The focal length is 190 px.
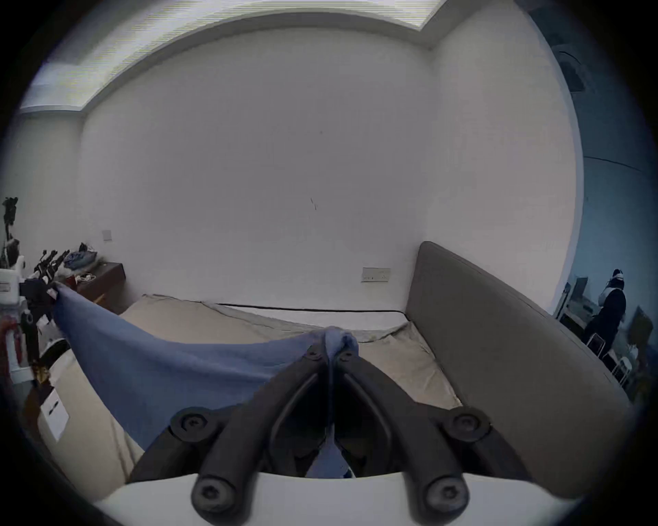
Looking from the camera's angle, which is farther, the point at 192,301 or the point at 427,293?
the point at 192,301

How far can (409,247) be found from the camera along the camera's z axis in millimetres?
1115

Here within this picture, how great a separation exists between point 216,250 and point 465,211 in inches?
62.42

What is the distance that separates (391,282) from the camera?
1.20m

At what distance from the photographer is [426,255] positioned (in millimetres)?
1016

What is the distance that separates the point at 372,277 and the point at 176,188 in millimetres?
1339

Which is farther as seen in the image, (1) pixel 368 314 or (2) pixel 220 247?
(1) pixel 368 314

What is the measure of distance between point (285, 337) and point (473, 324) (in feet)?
2.89

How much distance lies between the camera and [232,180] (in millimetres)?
918

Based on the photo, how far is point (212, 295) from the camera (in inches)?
45.72

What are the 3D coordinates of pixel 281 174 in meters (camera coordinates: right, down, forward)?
(-0.245, -0.464, 0.931)

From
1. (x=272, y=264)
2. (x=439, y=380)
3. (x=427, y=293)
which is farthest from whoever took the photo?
(x=272, y=264)

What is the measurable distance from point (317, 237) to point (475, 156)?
116.3 centimetres

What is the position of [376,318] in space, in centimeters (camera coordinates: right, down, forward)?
(30.0, 34.5, 117.5)

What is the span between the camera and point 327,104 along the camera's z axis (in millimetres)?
804

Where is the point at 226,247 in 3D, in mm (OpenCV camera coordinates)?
(-609, -94, 1052)

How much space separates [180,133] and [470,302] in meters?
1.74

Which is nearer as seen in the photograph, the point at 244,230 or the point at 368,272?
the point at 244,230

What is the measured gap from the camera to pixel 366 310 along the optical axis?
1.26m

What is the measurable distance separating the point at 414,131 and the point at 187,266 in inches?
63.78

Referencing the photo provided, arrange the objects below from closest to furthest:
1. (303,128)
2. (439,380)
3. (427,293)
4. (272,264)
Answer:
(439,380) → (303,128) → (427,293) → (272,264)

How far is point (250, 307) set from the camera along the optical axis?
1184 mm

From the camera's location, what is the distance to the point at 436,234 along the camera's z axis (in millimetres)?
1093
